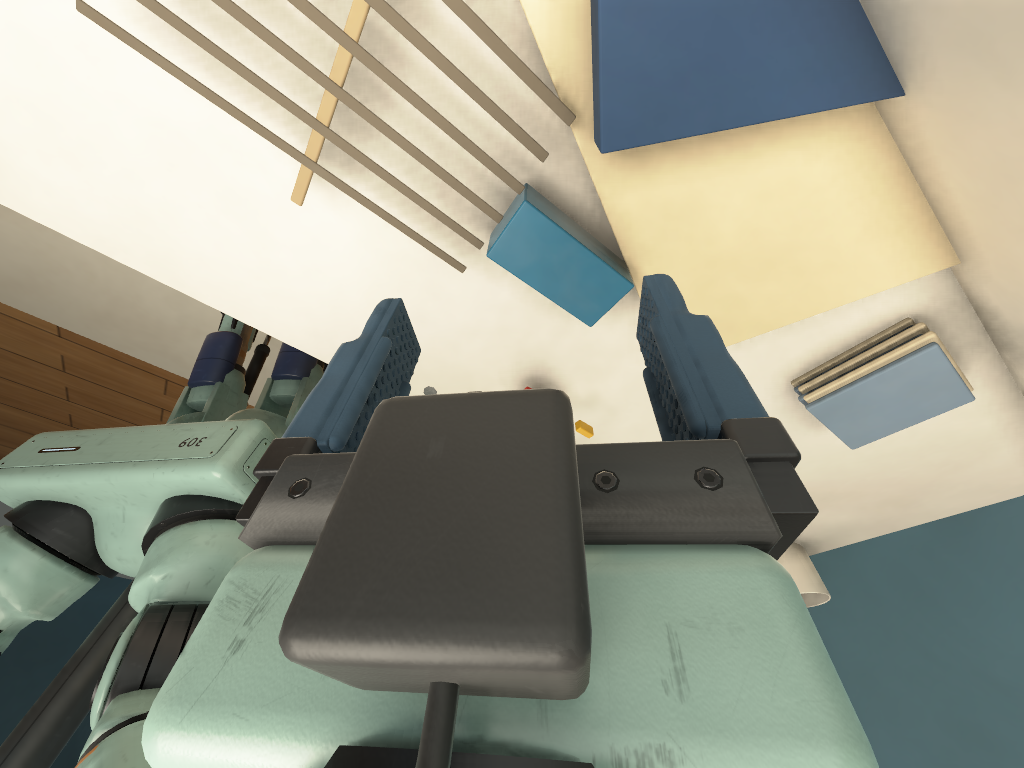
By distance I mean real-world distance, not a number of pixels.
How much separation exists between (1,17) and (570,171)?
443 millimetres

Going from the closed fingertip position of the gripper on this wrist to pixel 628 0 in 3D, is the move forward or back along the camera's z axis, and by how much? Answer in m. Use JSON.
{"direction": "forward", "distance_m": 0.056}

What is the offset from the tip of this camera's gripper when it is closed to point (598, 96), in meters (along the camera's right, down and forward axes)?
(0.053, -0.163, 0.091)

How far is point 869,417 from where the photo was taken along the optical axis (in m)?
0.461

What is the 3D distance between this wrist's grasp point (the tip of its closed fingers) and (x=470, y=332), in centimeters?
30.7

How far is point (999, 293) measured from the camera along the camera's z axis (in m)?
0.331

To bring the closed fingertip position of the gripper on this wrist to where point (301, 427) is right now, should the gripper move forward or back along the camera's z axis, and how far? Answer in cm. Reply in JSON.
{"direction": "back", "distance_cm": 5.3}

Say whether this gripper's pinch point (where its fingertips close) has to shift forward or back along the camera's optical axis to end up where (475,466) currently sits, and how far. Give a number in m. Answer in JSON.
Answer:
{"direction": "back", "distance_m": 0.108}

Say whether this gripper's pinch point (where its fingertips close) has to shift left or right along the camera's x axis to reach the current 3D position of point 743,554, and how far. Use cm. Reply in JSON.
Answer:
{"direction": "right", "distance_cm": 3.1}

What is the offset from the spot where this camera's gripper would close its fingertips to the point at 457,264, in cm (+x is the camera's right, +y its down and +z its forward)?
(-5.6, -8.6, 19.9)

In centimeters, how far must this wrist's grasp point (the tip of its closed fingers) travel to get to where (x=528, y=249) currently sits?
19.7

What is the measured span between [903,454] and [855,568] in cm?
66.7

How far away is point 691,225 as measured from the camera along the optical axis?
1.096ft

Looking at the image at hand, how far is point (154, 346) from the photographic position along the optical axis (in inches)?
57.62

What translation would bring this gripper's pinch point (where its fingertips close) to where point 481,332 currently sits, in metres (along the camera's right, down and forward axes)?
(-0.041, -0.035, 0.299)

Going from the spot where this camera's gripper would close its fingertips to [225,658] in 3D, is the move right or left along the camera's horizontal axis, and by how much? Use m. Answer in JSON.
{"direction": "left", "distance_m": 0.046}

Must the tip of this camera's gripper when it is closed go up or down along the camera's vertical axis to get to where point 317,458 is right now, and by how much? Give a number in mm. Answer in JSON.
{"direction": "down", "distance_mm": 45}

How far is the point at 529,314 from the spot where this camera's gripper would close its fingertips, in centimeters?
28.4

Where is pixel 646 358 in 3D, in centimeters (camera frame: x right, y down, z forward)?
(5.1, -1.0, 14.2)

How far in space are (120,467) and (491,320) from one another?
0.507 meters
